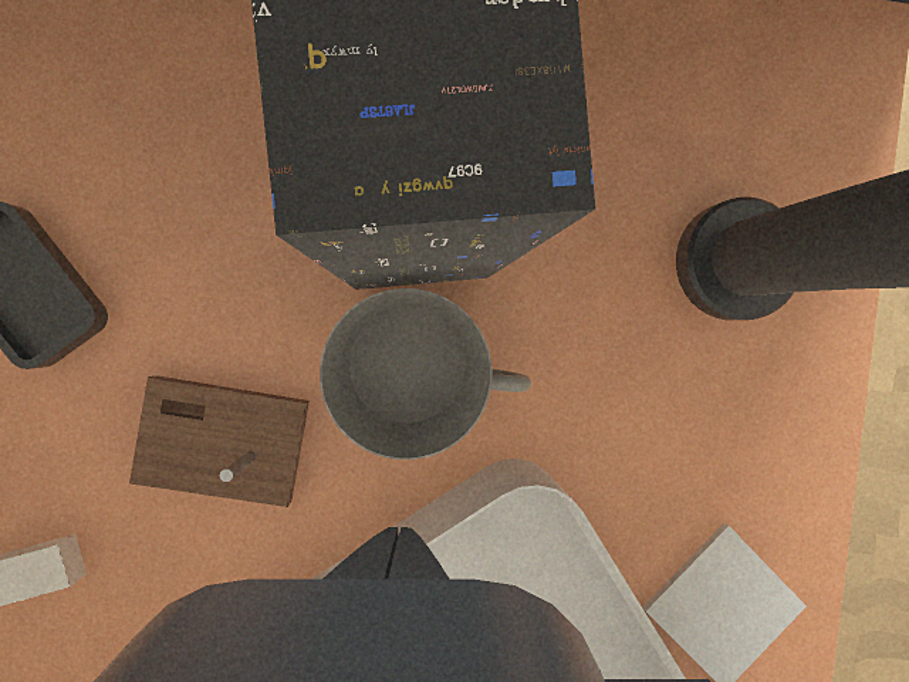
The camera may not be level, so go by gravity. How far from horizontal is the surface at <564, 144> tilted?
About 0 degrees
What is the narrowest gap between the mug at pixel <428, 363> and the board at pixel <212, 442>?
About 3.2 cm
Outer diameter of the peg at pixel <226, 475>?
About 0.8 cm
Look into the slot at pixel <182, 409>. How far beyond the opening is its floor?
About 1.0 cm
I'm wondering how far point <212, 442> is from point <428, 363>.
About 15.8 cm
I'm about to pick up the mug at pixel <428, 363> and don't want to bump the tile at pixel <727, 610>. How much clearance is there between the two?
About 19.8 cm
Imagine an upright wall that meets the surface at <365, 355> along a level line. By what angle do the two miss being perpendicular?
About 0 degrees
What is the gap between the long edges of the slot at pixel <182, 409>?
About 1.0 cm
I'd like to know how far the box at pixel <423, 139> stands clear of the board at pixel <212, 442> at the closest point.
About 8.7 cm
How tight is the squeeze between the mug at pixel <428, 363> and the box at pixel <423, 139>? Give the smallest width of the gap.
About 0.8 cm
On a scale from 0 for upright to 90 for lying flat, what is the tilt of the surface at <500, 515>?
About 90 degrees
